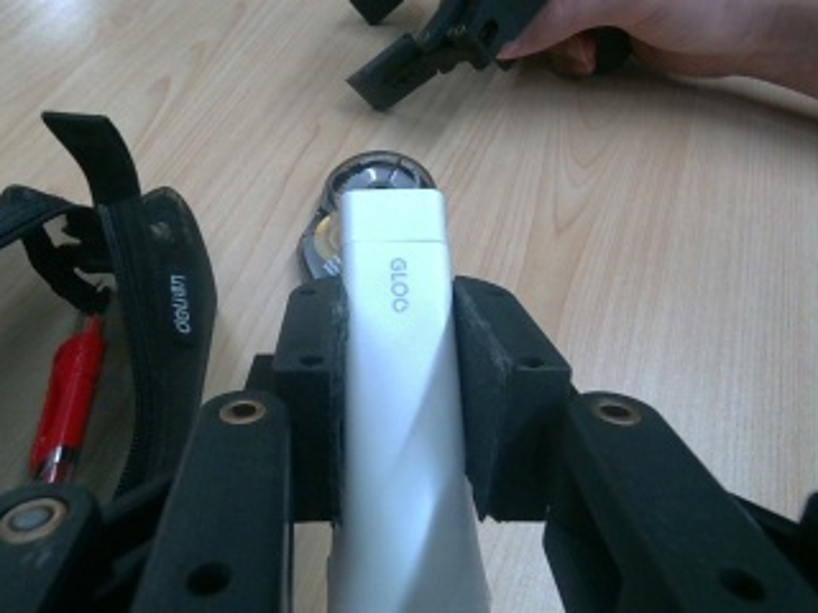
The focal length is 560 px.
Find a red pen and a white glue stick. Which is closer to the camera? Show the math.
Red pen: at (75, 363), depth ≈ 20.1 cm
White glue stick: at (407, 568), depth ≈ 8.4 cm
Comparison: 8.4 < 20.1
Closer: white glue stick
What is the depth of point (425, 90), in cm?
30.0
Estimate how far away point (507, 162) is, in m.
0.27
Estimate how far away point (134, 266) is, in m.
0.15
